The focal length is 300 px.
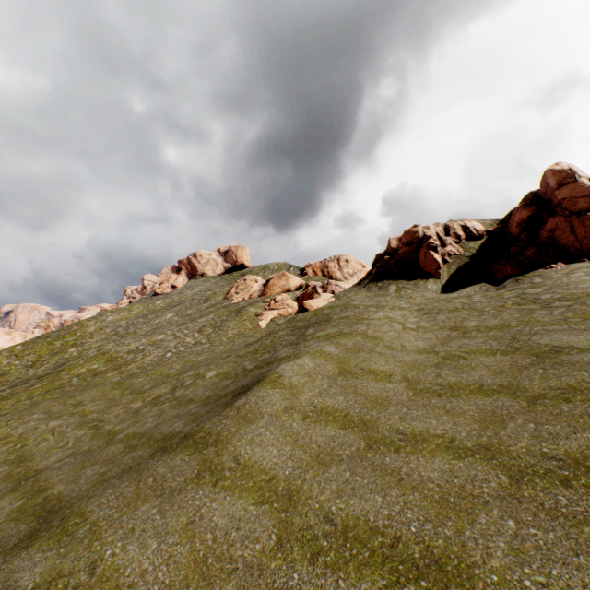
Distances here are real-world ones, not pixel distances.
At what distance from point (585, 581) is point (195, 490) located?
6628 millimetres

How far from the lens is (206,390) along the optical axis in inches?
658

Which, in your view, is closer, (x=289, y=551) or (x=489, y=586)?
(x=489, y=586)

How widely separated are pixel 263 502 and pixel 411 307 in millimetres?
17149

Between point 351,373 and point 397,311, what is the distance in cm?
974

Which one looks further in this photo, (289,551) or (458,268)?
(458,268)

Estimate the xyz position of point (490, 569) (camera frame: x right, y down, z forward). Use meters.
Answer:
(2.59, 3.62, 3.90)

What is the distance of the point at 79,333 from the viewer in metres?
63.6

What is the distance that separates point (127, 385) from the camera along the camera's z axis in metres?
23.8

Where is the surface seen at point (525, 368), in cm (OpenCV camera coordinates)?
(739, 235, 948)

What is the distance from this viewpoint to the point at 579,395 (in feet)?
23.8

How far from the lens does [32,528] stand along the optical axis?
297 inches

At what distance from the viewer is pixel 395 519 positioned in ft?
16.7

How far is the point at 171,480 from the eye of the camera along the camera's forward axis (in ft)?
24.2

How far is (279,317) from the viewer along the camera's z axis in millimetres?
47500

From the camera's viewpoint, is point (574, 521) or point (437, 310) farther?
point (437, 310)

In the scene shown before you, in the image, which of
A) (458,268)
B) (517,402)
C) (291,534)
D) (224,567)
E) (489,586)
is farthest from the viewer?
(458,268)

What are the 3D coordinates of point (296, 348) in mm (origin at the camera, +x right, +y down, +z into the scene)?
(78, 3039, 16625)

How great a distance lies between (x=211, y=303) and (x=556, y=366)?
68.1 m

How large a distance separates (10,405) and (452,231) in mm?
45608

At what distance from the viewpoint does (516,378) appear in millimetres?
9039

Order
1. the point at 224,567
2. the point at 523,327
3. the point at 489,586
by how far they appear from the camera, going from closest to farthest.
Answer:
the point at 489,586 < the point at 224,567 < the point at 523,327

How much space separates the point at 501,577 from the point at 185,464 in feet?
22.9
